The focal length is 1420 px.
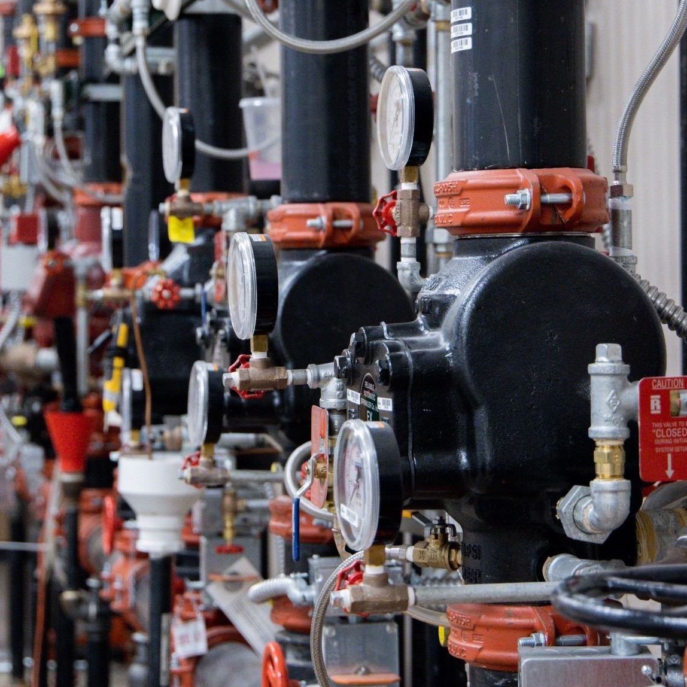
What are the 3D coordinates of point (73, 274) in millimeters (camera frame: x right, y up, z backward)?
(-926, 238, -4877)

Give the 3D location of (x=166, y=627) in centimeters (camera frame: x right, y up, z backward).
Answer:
(-41, -66, -332)

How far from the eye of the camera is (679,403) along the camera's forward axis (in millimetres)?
1388

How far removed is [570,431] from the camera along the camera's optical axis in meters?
1.51

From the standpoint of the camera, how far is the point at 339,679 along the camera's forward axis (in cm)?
228

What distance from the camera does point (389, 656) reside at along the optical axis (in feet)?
7.66

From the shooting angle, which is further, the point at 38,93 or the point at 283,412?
the point at 38,93

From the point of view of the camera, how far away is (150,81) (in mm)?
3429

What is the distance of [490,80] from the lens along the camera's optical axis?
160 centimetres

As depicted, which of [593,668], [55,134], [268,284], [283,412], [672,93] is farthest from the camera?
[55,134]

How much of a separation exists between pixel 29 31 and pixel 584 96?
4.87 metres

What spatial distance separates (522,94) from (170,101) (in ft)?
8.63

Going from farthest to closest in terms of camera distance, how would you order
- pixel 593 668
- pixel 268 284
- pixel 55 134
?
1. pixel 55 134
2. pixel 268 284
3. pixel 593 668

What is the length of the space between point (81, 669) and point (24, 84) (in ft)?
8.77

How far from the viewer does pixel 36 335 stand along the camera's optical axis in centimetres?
533

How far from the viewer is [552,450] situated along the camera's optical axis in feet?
4.95

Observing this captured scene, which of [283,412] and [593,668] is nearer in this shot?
[593,668]

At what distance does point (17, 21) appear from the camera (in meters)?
7.54

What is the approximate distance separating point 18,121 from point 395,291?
4303mm

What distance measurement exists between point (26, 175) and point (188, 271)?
10.7 ft

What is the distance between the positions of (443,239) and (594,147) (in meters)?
1.13

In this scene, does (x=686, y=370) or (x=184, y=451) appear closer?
(x=686, y=370)

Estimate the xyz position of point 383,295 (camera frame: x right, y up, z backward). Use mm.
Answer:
(66, 77, -2301)
